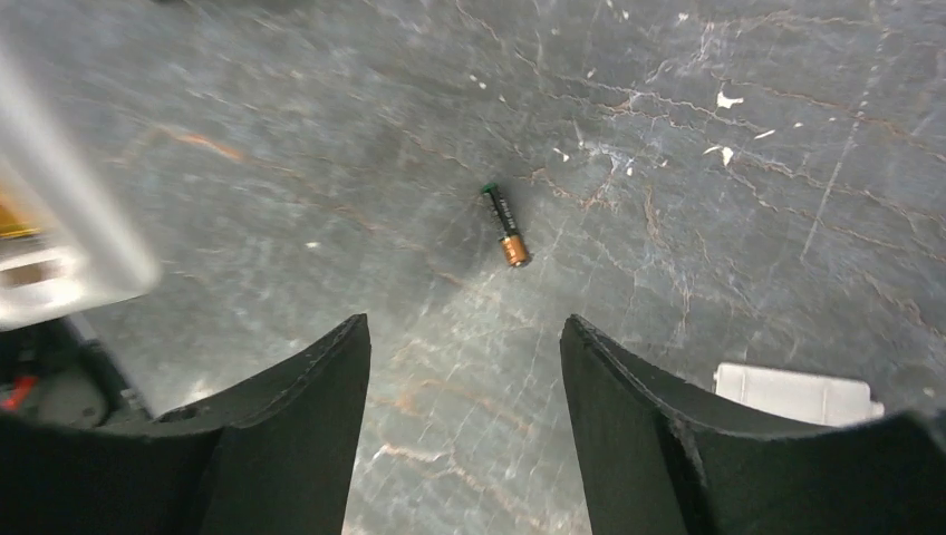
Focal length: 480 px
The TCP must translate sideways to align with the dark battery, by twenty-one millimetres right.
The range from the camera to the dark battery is two hundred thirty-six millimetres.
